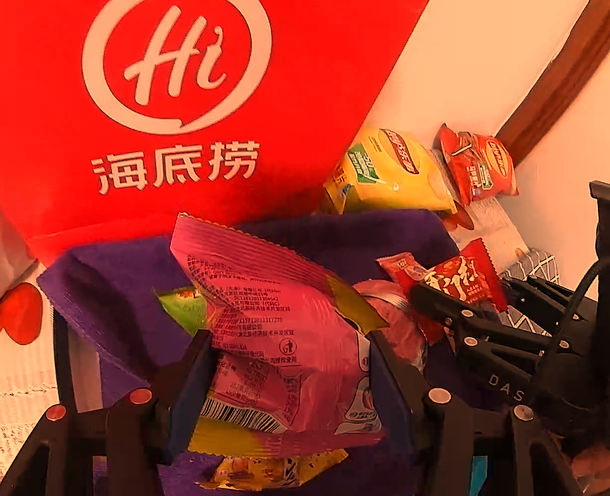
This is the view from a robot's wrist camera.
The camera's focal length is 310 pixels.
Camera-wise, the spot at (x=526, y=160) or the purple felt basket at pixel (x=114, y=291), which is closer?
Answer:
purple felt basket at pixel (x=114, y=291)
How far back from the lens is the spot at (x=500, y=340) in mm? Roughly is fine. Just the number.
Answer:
130
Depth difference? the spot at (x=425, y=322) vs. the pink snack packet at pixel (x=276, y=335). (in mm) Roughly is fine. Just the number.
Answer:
91
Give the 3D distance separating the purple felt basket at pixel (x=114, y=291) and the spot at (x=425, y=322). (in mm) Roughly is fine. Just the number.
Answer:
212
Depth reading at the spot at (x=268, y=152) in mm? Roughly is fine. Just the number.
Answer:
174
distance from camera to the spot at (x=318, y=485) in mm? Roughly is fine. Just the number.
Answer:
151
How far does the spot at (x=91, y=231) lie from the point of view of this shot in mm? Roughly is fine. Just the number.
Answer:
161
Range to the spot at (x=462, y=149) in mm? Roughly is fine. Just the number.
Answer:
392
